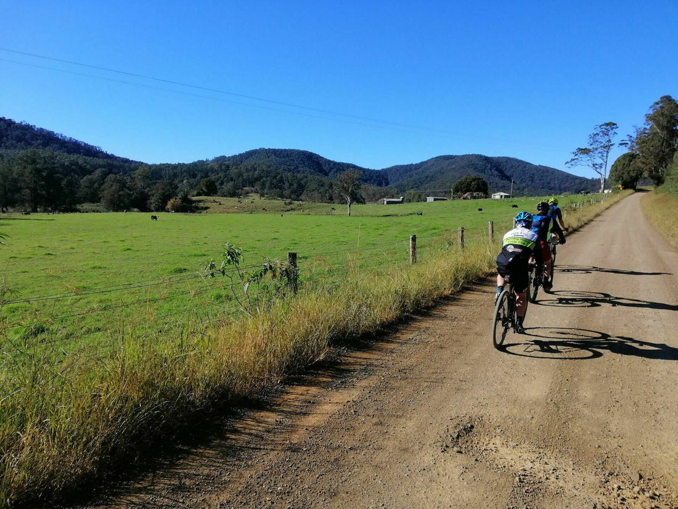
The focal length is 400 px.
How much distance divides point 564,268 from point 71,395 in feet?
40.5

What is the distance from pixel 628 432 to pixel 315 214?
76.6 metres

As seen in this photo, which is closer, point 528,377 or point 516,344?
point 528,377

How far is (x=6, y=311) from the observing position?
10.5 meters

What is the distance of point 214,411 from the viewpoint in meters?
3.93

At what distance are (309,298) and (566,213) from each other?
28618 mm

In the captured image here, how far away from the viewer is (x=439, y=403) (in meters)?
4.11

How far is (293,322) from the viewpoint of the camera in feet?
17.6

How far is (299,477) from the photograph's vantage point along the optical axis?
119 inches

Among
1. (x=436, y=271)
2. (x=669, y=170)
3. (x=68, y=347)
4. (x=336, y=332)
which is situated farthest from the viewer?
(x=669, y=170)

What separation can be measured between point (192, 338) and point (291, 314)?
1395 millimetres

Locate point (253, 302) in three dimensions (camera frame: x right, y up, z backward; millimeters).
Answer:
(-1374, -774, -6512)

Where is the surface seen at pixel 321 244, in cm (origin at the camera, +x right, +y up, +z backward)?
(-112, 63, -2589)

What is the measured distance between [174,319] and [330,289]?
3.39 m

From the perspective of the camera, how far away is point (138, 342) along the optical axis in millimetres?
4062

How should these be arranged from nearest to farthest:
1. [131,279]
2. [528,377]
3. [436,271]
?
1. [528,377]
2. [436,271]
3. [131,279]

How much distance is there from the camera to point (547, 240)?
882 cm

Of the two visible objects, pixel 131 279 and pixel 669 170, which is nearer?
pixel 131 279

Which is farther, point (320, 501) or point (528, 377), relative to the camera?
point (528, 377)

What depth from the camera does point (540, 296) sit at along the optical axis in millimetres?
8750

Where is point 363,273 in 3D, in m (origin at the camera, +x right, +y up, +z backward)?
(0.58, -0.45, -9.44)

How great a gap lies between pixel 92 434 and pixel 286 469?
4.88ft

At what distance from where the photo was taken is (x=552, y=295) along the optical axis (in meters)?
8.76
